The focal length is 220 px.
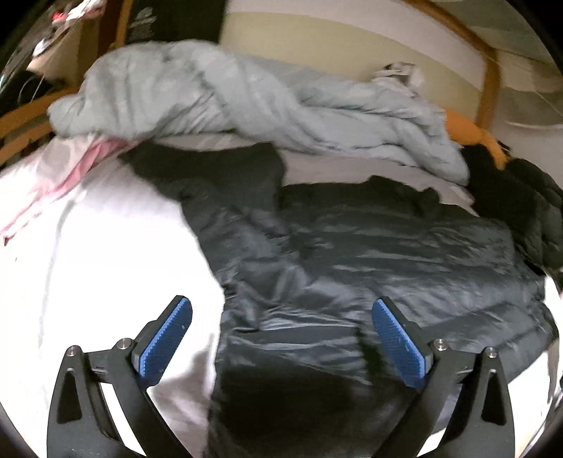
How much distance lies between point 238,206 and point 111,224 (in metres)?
0.181

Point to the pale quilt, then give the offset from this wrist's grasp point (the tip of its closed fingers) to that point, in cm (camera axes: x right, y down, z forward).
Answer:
(246, 102), offset (-8.3, -36.2, 32.5)

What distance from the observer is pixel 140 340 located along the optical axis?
0.066m

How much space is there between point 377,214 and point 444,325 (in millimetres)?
184

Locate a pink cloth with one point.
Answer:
(70, 175)

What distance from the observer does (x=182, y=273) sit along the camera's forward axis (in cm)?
19.3

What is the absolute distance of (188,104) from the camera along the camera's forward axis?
457mm

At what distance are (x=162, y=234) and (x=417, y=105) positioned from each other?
75.7 cm

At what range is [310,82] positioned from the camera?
51.7 centimetres

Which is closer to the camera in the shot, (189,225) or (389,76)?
(189,225)

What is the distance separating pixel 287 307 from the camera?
0.529 ft

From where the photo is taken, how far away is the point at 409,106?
49.2cm

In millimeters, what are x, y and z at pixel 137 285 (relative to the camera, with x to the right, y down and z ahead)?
(-134, 47, 169)

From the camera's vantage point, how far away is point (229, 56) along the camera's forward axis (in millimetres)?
423

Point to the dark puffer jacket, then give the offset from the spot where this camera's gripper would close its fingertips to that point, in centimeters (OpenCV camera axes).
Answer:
(369,267), offset (9.3, -0.2, 7.8)

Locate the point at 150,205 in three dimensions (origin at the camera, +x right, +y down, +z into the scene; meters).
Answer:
(-0.182, -0.044, 0.264)

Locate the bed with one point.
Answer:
(88, 282)

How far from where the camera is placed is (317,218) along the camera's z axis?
10.75 inches

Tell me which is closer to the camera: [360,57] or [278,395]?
[278,395]

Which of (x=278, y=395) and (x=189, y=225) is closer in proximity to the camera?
(x=278, y=395)

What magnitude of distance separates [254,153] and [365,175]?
28.5 cm
